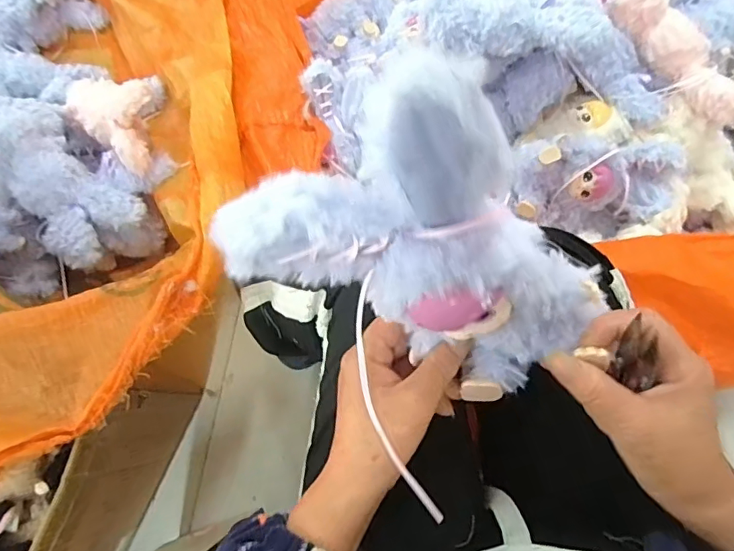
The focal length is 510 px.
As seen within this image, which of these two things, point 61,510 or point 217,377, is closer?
point 61,510

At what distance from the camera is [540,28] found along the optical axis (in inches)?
23.68

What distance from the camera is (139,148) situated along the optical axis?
712mm

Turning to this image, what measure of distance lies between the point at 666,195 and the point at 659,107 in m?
0.119

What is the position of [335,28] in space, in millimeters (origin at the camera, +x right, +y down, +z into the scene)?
(-50, -399, 824)

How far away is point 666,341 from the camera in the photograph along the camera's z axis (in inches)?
10.79

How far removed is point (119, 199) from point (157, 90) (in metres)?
0.249

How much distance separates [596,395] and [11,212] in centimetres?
78.7

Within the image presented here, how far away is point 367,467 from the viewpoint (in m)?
0.290

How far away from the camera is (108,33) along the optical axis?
3.142 feet

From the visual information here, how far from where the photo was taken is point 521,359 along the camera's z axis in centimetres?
31.2

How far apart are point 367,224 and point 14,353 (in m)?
0.424

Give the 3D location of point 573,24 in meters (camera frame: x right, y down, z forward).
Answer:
(0.241, -0.293, 0.593)

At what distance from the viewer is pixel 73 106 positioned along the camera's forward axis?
796 millimetres

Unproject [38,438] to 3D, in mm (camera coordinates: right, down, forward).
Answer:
(-304, 150, 470)

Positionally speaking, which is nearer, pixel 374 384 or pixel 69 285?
pixel 374 384

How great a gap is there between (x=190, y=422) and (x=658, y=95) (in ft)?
2.656

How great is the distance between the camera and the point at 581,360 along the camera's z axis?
27.9 cm

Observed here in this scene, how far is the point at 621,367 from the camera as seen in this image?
28.9 cm

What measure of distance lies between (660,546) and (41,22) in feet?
3.810

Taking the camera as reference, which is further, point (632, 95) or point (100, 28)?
point (100, 28)

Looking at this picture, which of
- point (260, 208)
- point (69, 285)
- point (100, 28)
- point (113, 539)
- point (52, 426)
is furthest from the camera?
point (100, 28)

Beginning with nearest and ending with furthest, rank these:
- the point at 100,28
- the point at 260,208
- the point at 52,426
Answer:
the point at 260,208
the point at 52,426
the point at 100,28
